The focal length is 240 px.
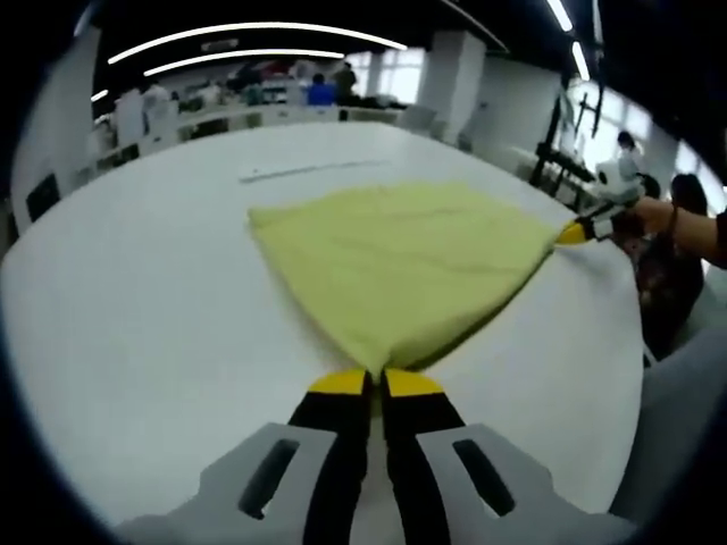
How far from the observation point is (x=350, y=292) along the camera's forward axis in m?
0.17

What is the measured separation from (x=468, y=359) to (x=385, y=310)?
65mm

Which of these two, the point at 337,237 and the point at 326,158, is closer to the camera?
the point at 337,237

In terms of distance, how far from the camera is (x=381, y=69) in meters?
4.28

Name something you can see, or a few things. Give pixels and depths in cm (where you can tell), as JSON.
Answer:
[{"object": "white tabletop", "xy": [136, 295]}, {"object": "yellow-green garment", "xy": [403, 268], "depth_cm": 19.3}]

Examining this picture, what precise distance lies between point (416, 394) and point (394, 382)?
0.52 inches

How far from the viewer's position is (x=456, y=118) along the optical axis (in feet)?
11.28

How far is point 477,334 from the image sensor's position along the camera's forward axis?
0.16 metres

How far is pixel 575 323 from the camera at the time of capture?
0.18 metres

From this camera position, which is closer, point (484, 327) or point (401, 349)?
point (401, 349)

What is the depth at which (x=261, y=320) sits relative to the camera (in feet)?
0.48

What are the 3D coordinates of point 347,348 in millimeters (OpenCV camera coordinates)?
(-14, 46, 132)

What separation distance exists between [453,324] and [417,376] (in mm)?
63

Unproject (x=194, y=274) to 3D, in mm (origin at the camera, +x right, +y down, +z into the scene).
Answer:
(-151, 6, 166)

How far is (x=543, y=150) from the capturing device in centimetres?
65.3

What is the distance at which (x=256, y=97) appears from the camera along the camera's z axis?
3.82 meters

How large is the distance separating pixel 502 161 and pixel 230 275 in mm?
4743

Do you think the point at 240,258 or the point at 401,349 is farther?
the point at 240,258
